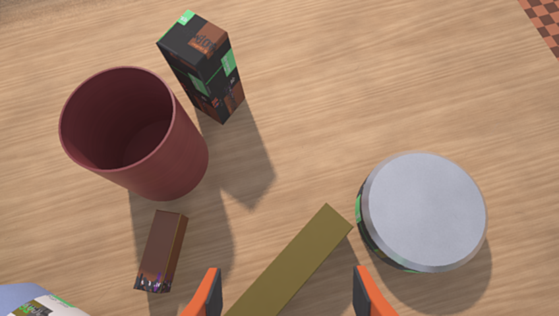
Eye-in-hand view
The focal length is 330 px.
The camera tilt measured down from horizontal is 71°.
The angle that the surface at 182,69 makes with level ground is 90°.
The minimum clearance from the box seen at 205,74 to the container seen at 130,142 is 1.6 centimeters.
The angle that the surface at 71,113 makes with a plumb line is 0°.
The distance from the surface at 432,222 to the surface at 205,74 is 18.0 centimeters.
